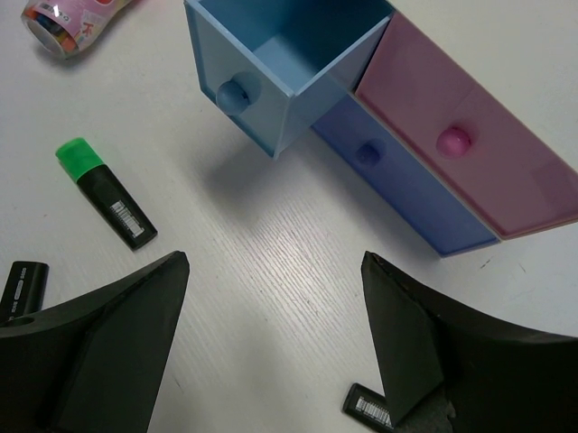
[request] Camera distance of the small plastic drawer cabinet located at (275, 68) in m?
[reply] Somewhere near 0.252m.
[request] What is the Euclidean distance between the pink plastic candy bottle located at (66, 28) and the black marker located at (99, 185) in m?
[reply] Estimated: 0.137m.
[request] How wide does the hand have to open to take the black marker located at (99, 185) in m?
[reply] 0.028m
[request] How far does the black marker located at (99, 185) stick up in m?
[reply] It's 0.016m tall.
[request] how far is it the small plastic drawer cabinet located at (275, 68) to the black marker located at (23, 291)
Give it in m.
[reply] About 0.246m, straight-line.
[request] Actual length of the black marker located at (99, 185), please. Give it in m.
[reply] My estimate is 0.107m.
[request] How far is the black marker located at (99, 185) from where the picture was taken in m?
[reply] The black marker located at (99, 185) sits about 0.284m away.
